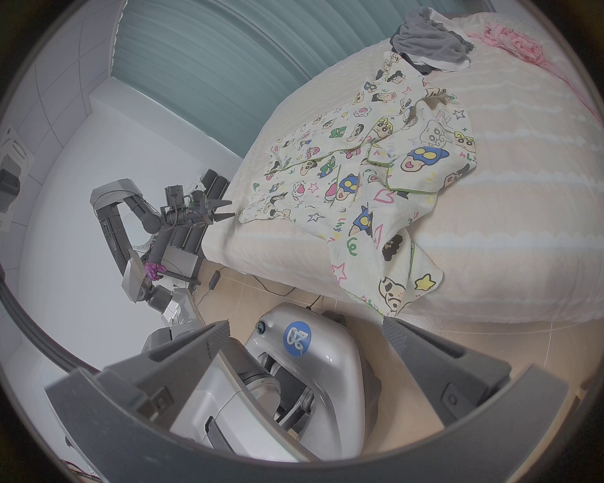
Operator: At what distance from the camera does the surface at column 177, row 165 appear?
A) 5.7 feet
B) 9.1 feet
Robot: A
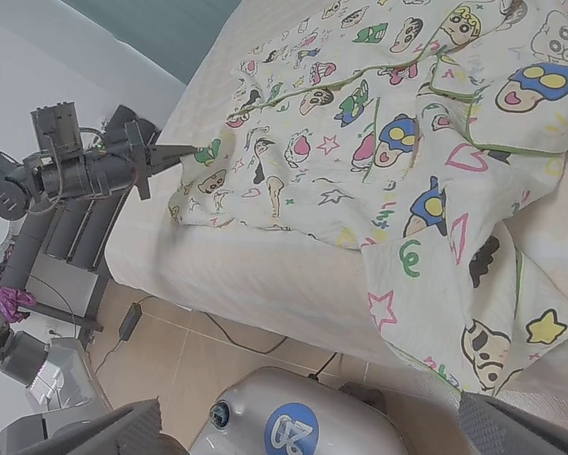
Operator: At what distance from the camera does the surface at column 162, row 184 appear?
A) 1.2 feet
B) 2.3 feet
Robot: B
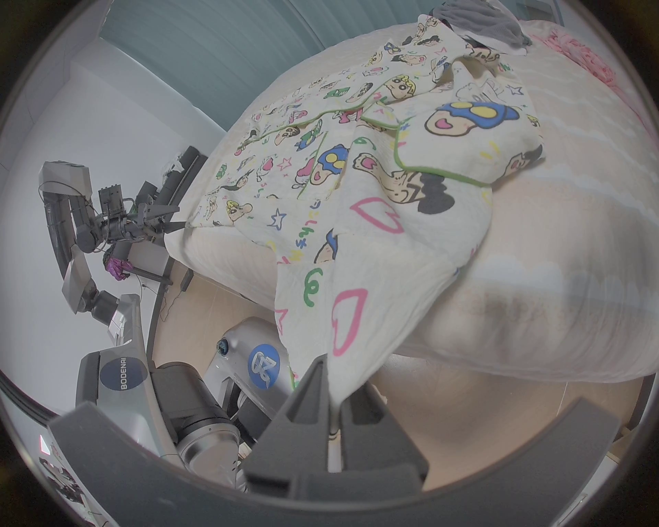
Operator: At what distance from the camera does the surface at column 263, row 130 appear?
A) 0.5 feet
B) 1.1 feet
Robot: B
